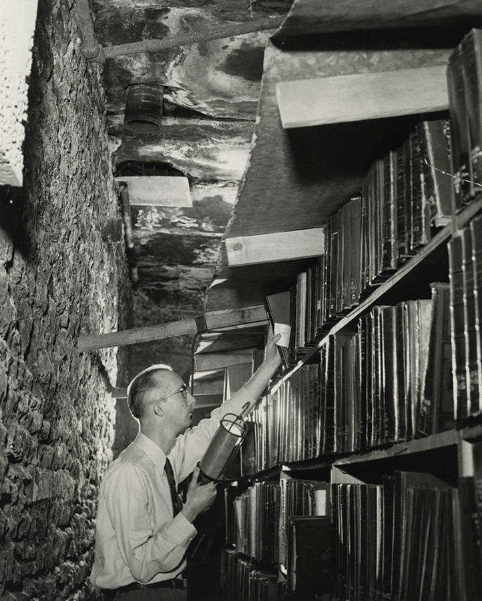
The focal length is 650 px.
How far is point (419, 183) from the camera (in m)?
1.592
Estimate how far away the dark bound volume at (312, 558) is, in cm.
210.5
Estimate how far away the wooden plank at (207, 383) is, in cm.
591.0
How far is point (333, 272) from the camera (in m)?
2.348
